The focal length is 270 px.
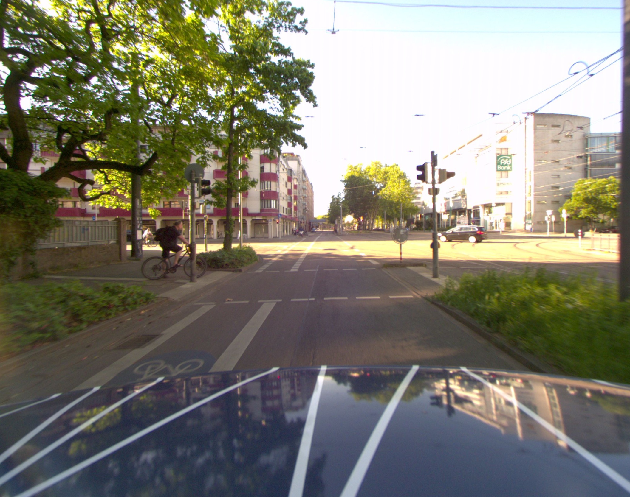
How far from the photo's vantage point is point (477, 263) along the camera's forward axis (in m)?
11.5

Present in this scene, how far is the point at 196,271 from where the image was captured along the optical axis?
8680 mm

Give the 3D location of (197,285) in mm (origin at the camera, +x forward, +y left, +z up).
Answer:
(8375, 3512, -1088)

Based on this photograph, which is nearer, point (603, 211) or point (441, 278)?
point (441, 278)

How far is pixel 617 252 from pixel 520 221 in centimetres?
5752

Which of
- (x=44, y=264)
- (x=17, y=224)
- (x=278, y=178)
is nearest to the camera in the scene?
(x=17, y=224)

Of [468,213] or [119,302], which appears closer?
[119,302]

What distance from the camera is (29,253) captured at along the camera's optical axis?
7965mm

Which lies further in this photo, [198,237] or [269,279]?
[198,237]

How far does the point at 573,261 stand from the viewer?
1164cm

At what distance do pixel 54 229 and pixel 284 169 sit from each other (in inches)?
1873

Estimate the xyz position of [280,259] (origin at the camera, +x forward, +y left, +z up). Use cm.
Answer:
(1474, 184, -56)

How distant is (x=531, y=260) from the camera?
12.2m

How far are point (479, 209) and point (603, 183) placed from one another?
2493 centimetres

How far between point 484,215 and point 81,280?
7996cm

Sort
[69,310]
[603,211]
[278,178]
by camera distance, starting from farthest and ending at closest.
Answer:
[603,211], [278,178], [69,310]

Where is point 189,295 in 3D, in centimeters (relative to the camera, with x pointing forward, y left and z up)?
(731, 325, -120)

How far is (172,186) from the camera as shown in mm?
13621

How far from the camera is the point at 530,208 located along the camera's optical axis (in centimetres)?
5720

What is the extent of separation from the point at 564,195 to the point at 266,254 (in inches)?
2692

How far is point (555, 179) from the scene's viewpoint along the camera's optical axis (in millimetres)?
54465

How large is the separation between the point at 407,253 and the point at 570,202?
2231 inches

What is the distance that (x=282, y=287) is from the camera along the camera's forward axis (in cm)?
793
